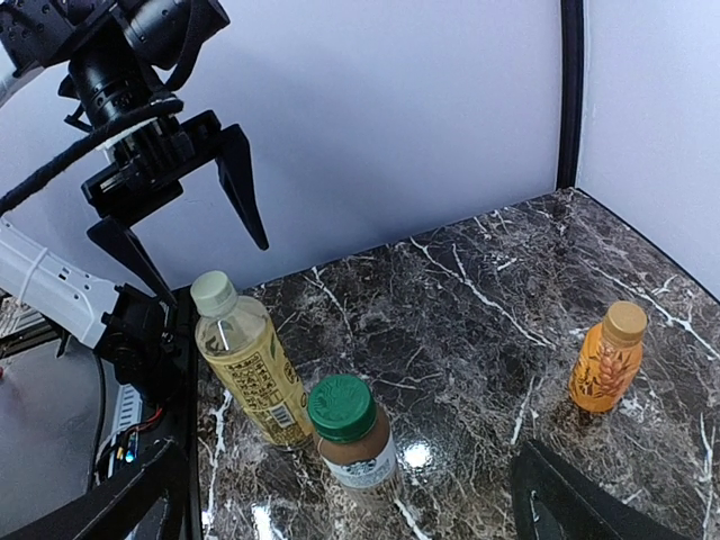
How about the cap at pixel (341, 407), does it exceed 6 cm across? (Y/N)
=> N
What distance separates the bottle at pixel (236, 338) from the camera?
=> 26 cm
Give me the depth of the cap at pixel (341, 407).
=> 21 cm
